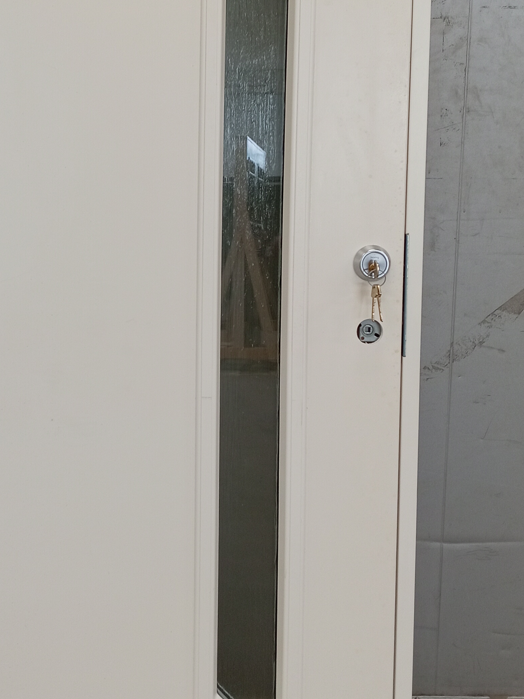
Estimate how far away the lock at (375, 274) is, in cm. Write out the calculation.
Edge pixels: (372, 245), (372, 343)
Actual size ≈ 15.2 cm
Size in pixels = 343 - 245 = 98 px
Focal length ≈ 1070 px
Depth = focal length * actual size / size in pixels = 1070 * 15.2 / 98 = 166.0 cm
